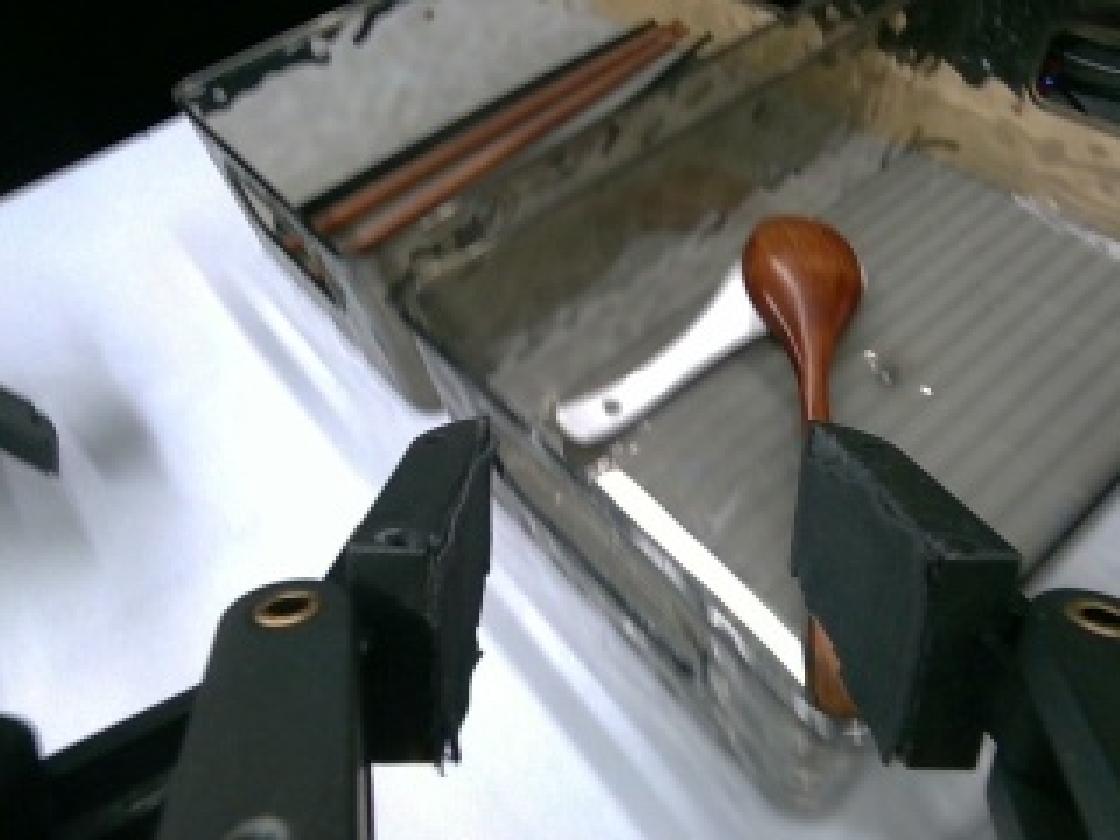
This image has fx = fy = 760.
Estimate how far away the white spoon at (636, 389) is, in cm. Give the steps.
Physical size ≈ 8.1 cm
Endpoints: (576, 439), (746, 299)
Size in pixels = √((746 - 576)² + (439 - 299)²) = 220 px
Distance = focal length · physical size / size in pixels = 760 · 8.1 / 220 = 28.0 cm
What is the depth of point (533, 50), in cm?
39.4
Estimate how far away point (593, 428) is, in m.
0.259
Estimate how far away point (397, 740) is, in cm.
7.4
